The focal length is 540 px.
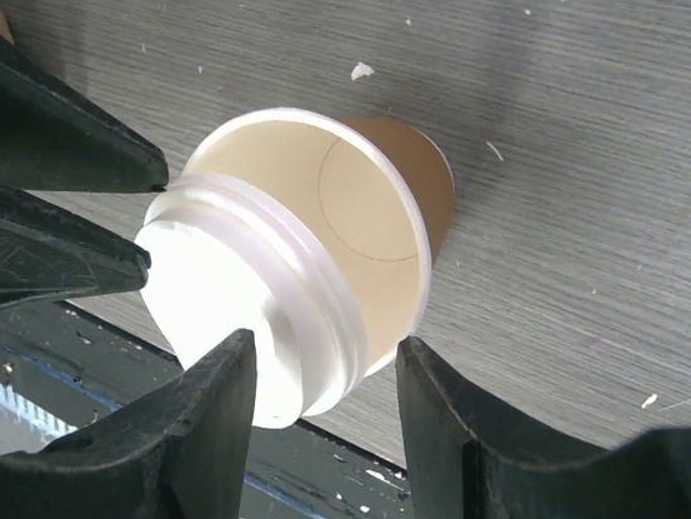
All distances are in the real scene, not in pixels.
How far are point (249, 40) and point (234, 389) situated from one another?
18.2 cm

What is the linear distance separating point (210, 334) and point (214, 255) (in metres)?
0.032

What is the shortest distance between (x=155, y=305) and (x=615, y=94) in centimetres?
17.8

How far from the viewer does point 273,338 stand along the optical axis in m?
0.149

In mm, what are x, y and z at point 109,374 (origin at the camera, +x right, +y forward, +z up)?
(-163, 366, -79)

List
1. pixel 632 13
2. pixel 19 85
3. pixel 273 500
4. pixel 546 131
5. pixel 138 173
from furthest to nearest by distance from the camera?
pixel 273 500 → pixel 546 131 → pixel 632 13 → pixel 138 173 → pixel 19 85

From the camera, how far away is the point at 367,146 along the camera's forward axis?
0.143 metres

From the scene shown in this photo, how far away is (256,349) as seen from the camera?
0.505 ft

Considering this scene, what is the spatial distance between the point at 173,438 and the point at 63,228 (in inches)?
2.65

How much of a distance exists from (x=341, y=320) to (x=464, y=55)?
0.408 ft

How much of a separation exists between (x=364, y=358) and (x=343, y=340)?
0.037ft

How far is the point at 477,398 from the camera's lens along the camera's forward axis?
9.8cm

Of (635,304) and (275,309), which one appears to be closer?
(275,309)

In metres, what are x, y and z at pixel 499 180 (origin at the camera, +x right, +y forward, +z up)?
(0.063, 0.223, 0.032)

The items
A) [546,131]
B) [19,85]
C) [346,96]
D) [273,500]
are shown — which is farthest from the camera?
[273,500]

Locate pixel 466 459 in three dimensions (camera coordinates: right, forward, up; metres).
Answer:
(0.017, 0.074, -0.028)

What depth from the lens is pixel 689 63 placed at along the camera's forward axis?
18.6cm

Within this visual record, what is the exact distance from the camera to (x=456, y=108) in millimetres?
221

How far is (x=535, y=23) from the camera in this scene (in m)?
0.200

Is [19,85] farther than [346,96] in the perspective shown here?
No

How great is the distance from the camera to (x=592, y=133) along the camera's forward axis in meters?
0.204

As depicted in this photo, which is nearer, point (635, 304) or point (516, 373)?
point (635, 304)

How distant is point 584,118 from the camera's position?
0.204m
